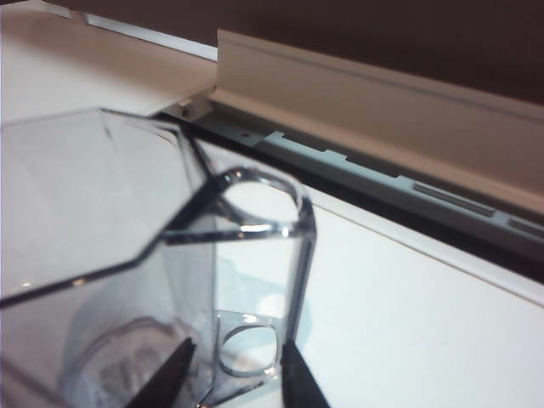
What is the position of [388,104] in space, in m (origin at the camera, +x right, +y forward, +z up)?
(0.087, 0.301, 0.076)

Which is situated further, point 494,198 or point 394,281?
point 494,198

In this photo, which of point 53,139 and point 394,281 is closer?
point 53,139

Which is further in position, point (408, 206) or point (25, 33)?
point (25, 33)

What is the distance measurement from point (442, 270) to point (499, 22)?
17.7cm

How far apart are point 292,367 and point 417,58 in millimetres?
288

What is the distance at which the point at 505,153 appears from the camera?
10.56 inches

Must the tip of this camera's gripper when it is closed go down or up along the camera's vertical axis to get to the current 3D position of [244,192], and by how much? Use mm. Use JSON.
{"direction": "up", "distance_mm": 44}

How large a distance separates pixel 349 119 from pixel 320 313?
18.9cm

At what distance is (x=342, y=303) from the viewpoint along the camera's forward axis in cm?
19.2

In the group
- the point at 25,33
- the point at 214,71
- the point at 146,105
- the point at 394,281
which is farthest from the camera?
the point at 25,33

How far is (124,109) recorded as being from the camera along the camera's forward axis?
0.361m

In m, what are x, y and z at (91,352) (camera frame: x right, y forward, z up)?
(-0.080, 0.168, -0.065)

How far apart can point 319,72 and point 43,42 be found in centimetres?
40.3

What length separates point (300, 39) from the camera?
0.362m

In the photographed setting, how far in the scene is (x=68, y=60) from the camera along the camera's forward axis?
0.457 metres

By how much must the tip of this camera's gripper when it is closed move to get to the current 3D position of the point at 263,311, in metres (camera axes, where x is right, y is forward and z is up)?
(0.003, 0.093, -0.016)

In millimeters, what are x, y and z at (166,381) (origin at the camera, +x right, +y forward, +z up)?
(-23, 81, -37)

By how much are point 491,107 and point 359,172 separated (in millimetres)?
96

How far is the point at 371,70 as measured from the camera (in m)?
0.298

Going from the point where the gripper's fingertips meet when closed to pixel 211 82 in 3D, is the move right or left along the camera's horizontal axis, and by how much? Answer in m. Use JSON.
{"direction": "left", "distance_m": 0.061}

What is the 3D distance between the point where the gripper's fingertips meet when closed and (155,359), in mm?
89

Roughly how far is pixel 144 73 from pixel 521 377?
42.4 centimetres

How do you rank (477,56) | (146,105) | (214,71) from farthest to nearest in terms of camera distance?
(214,71), (146,105), (477,56)

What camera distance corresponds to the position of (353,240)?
0.746 feet

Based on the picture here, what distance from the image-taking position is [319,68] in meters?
0.322

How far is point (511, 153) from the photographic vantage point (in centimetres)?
26.6
